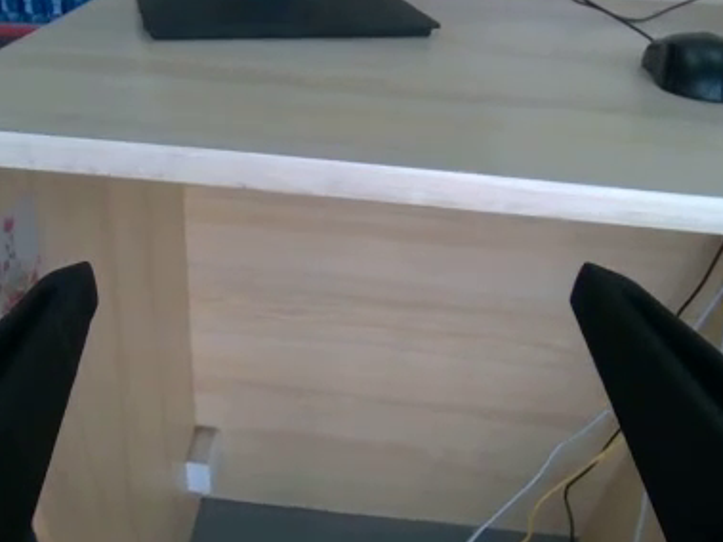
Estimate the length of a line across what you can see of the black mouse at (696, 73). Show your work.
Actual size ~ 4.2 cm
Opposite edges: (696, 33), (696, 98)
Size in the image = 98 - 33 = 65 px
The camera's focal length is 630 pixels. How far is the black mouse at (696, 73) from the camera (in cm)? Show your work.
Depth = focal length * actual size / size in the image = 630 * 4.2 / 65 = 40.7 cm
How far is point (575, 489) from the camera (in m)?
1.05
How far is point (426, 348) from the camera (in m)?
0.92
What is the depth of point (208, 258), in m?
0.86
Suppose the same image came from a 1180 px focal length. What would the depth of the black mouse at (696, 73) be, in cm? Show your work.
Depth = focal length * actual size / size in the image = 1180 * 4.2 / 65 = 76.2 cm
